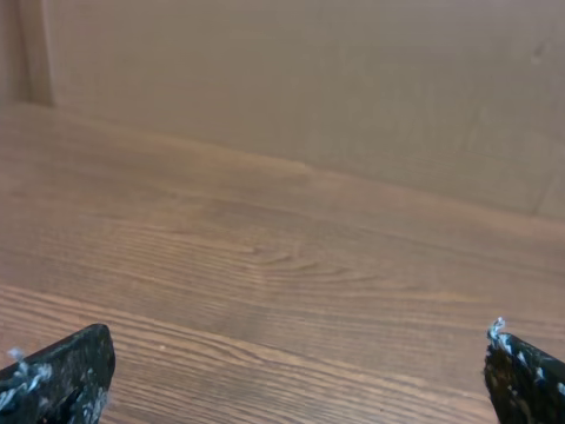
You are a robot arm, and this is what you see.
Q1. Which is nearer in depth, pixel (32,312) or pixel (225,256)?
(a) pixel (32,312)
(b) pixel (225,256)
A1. a

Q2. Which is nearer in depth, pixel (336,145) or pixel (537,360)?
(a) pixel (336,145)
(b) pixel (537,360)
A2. b

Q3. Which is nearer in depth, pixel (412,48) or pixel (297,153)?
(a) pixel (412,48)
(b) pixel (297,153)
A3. a

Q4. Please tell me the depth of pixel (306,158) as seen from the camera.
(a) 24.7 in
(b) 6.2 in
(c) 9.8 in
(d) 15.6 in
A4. a

